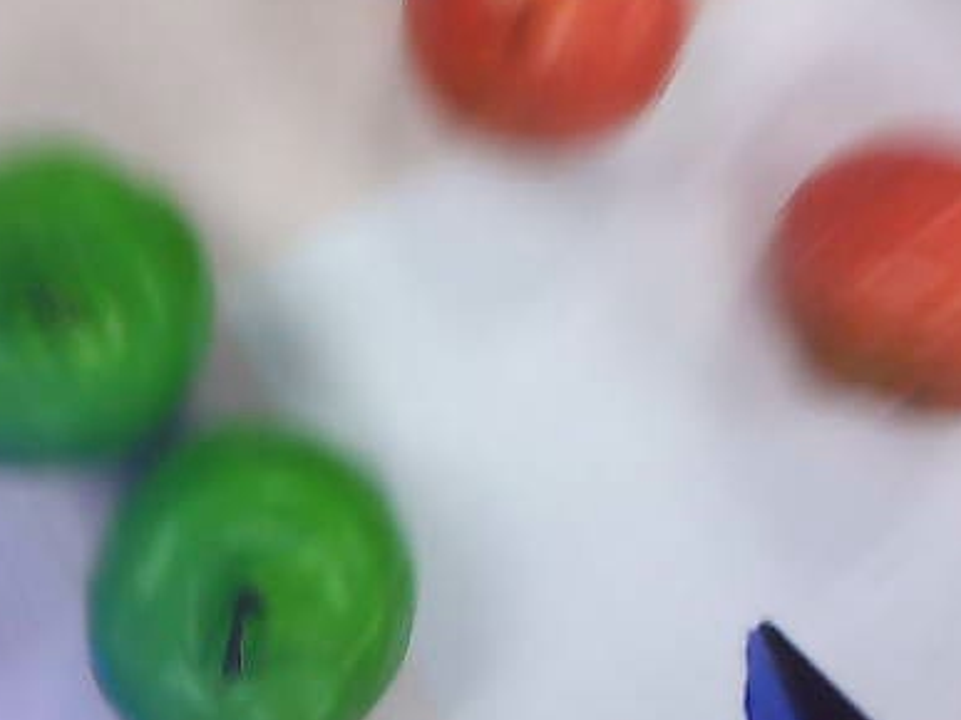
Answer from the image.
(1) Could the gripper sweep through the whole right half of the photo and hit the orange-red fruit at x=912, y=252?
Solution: yes
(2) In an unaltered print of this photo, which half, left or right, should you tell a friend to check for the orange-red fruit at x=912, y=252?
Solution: right
